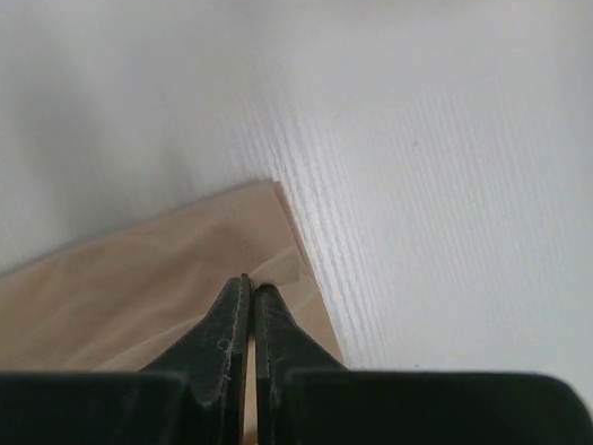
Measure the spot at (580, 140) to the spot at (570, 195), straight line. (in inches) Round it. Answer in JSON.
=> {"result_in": 1}
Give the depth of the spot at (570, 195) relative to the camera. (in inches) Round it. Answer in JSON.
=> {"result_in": 11}
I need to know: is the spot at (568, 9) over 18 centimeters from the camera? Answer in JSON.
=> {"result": true}
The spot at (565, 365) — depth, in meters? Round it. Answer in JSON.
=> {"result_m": 0.29}
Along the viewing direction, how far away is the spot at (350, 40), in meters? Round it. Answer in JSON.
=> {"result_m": 0.24}
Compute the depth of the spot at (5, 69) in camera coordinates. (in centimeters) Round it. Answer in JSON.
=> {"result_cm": 20}
